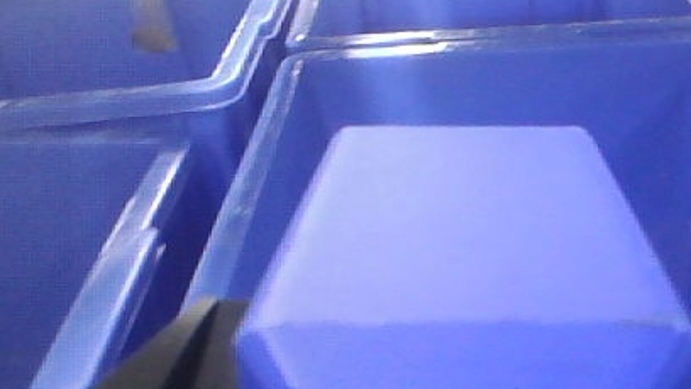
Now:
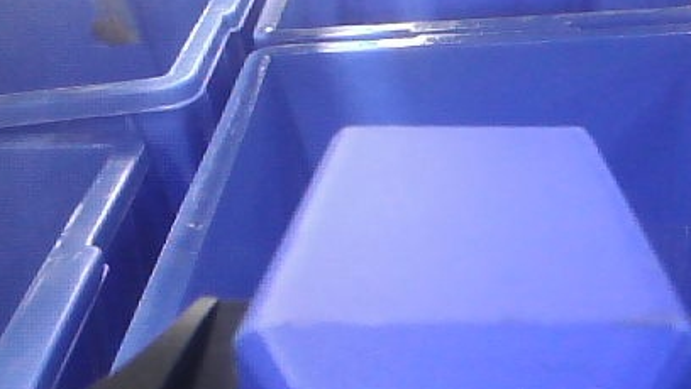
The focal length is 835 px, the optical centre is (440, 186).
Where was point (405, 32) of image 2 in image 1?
[426, 40]
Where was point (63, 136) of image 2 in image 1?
[116, 132]
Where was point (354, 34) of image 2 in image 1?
[379, 41]
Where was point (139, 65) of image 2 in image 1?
[174, 70]
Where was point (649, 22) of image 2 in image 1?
[656, 32]
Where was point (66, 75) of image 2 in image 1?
[106, 79]
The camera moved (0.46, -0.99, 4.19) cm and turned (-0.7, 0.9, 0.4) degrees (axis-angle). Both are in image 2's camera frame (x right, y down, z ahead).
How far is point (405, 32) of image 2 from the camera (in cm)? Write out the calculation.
Same point in image 1: (426, 40)
Lens distortion: small
With the camera's turn undone = (426, 40) rotated by (0.7, -0.9, -0.4) degrees = (412, 30)
Disparity in x = 412 - 405 = 7 px, too small to triangulate
Depth by eye ≈ 60.7 cm
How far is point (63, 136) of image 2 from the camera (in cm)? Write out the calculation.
Same point in image 1: (116, 132)
Lens distortion: small
With the camera's turn undone = (116, 132) rotated by (0.7, -0.9, -0.4) degrees = (100, 124)
Disparity in x = 100 - 63 = 37 px
Pixels from centre = 100 - 440 = -340 px
Depth = (focal length × move right - pixels from centre × move ahead) / disparity = (835 × 0.46 - (-340) × 4.19) / 37 = (384.1 - (-1424.6)) / 37 = 1808.7 / 37 = 48.9 cm
